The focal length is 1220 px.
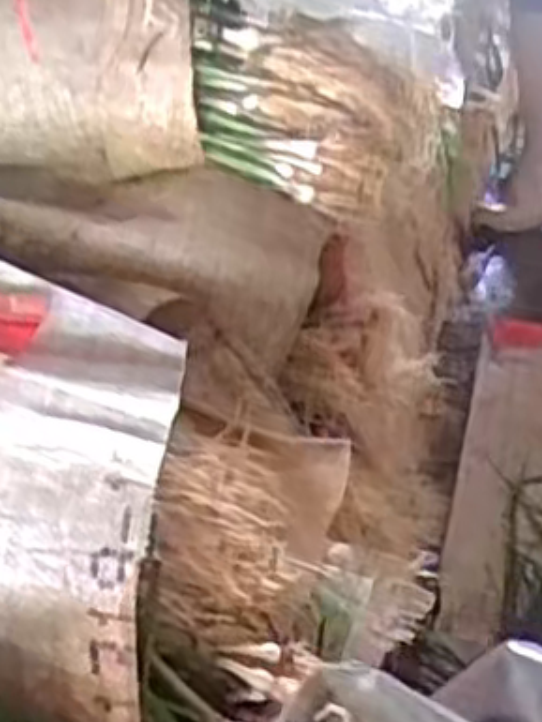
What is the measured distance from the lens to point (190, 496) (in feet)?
2.210

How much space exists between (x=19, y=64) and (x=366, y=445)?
392 millimetres

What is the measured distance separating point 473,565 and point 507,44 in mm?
730

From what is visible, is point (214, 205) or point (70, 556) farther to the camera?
point (214, 205)

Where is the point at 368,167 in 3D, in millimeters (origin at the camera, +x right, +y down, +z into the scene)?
(73, -145, 952)

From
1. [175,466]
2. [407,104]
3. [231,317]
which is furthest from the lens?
[407,104]

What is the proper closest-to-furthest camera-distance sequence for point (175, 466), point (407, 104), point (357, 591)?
point (175, 466), point (357, 591), point (407, 104)

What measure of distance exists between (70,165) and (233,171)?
130 mm

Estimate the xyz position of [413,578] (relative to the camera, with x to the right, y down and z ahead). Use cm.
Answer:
(9.2, 14.0, 78.4)

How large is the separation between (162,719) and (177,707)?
1.4cm

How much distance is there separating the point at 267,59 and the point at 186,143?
0.288 ft

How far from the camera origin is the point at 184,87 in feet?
3.017

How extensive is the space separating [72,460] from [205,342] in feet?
0.917

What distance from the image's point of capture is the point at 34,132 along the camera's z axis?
3.120 ft

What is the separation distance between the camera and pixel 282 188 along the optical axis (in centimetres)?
96.0

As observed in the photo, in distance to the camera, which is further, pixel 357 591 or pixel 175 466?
pixel 357 591

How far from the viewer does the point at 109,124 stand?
93.2 cm

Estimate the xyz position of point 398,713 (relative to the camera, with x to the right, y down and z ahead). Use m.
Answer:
(0.036, 0.099, 0.339)

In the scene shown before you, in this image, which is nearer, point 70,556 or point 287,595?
point 70,556

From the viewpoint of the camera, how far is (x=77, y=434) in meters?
0.622

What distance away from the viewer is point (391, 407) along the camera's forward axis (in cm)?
97.7

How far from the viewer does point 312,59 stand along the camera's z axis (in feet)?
3.112

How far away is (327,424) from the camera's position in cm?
94.9
